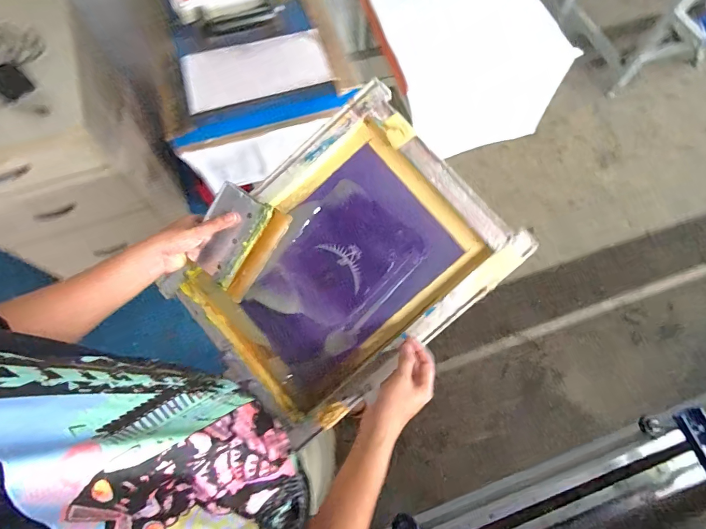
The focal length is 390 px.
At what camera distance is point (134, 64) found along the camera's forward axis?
1352mm

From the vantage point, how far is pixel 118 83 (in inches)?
54.22

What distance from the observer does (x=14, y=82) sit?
1006 mm

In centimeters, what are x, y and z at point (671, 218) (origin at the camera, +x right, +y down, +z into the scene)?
(156.5, -22.8, 192.1)

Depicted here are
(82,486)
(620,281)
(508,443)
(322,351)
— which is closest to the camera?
(82,486)

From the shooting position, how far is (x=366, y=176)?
65.7 centimetres

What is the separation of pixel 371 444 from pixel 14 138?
1153 mm

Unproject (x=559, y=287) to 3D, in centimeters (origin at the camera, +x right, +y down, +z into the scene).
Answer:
(86.0, 9.4, 162.8)

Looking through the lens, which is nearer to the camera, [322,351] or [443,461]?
[322,351]

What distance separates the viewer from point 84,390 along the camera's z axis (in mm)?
299

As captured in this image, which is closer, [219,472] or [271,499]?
[219,472]

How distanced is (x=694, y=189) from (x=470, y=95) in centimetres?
151.3

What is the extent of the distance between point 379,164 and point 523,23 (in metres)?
0.726

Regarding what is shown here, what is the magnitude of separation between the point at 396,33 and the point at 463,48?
0.188 meters

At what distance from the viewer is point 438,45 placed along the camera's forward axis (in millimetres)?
1074

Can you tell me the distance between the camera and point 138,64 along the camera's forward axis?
4.446 ft

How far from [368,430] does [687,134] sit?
7.382 feet

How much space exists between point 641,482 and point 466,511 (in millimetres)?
281

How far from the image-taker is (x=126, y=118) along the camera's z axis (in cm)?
141.7

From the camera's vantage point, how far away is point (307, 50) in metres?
0.839

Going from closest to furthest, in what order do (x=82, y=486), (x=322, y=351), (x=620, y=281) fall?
1. (x=82, y=486)
2. (x=322, y=351)
3. (x=620, y=281)

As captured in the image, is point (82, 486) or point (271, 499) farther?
point (271, 499)

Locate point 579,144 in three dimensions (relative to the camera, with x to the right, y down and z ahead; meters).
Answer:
(1.028, -0.544, 1.771)
